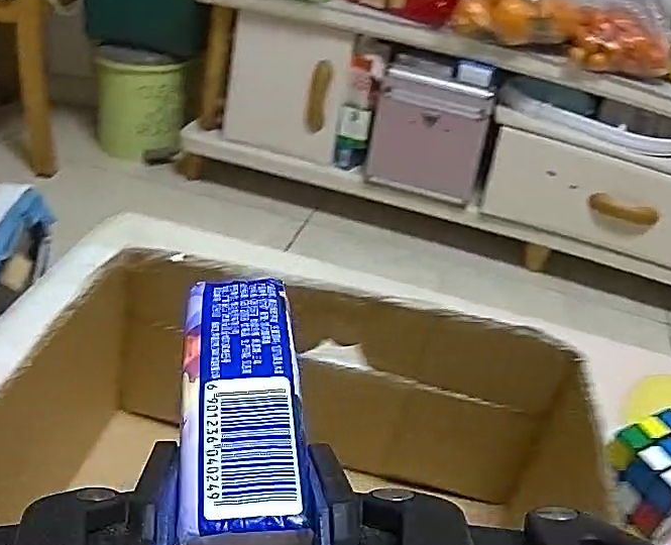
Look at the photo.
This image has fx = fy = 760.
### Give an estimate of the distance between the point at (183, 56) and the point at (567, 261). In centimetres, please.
86.8 cm

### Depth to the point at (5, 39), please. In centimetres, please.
163.2 cm

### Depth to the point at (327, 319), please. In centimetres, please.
30.6 cm

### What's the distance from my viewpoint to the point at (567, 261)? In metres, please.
1.441 m

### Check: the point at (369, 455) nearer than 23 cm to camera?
no

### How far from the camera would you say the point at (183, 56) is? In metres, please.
1.427 m

